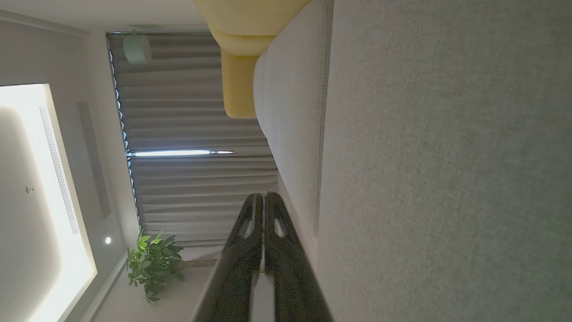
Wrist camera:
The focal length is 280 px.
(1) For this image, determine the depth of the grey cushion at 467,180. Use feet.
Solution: 0.5 feet
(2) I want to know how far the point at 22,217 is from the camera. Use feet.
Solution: 7.0 feet
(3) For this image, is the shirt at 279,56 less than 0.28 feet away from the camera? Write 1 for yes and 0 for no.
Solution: Shirt not found
